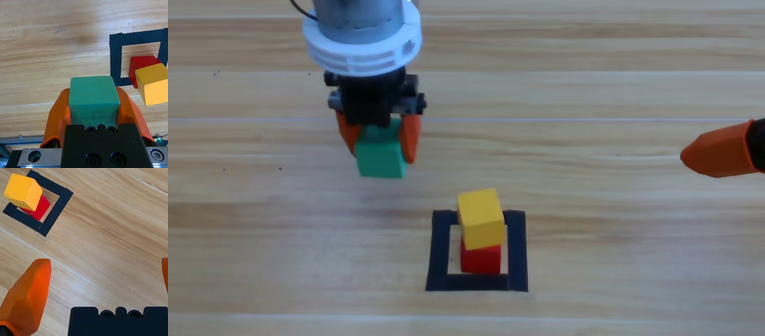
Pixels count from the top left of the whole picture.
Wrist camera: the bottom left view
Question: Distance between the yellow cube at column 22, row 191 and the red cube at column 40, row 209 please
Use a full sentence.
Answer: From the yellow cube at column 22, row 191 to the red cube at column 40, row 209 it is 5.7 cm.

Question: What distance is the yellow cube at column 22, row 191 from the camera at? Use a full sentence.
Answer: The image puts the yellow cube at column 22, row 191 at a depth of 30.3 cm.

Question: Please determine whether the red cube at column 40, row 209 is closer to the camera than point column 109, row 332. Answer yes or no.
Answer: No

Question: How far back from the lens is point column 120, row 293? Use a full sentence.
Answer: From the viewpoint of this photo, point column 120, row 293 is 34.2 cm away.

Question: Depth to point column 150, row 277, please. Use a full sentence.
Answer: The scene depth at point column 150, row 277 is 34.0 cm.

